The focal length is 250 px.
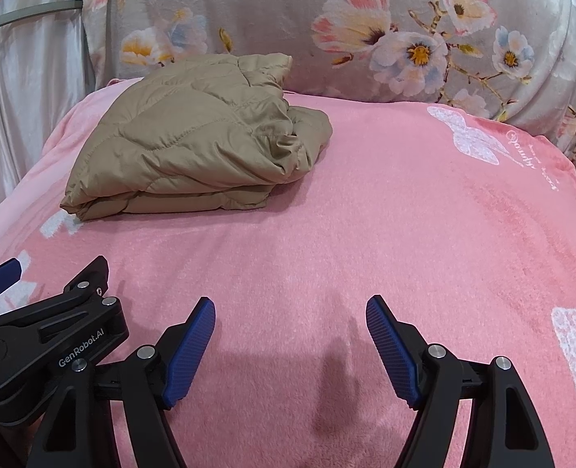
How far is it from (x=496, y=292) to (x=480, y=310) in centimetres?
3.1

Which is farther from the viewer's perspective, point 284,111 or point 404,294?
point 284,111

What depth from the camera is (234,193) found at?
209 millimetres

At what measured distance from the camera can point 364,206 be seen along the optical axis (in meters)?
0.23

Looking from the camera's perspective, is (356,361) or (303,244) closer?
(356,361)

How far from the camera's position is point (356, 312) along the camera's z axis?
0.14 meters

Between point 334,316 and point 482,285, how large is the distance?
0.13 metres

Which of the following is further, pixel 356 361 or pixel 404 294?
pixel 404 294

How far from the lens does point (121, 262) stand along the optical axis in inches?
6.83

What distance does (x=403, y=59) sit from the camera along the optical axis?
449 millimetres

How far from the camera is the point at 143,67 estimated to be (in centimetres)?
52.9

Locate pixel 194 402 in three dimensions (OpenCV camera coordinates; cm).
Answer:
(-4.8, 8.6, 10.2)

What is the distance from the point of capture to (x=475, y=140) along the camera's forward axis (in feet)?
1.35

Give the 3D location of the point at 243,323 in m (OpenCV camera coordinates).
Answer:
(-0.026, 0.052, 0.140)

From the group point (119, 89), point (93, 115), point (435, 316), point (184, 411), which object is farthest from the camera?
point (119, 89)

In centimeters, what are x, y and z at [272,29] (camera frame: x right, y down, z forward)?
(-3.8, -46.8, 43.8)

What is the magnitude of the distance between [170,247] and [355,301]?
0.14 meters

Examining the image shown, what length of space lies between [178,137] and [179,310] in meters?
0.13

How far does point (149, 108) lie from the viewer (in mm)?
202

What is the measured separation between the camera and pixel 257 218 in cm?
21.3

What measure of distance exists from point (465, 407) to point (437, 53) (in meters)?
0.69

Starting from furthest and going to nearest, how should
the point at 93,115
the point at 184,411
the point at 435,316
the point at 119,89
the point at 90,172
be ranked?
the point at 119,89, the point at 93,115, the point at 90,172, the point at 435,316, the point at 184,411

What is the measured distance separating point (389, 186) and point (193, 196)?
19.9 centimetres
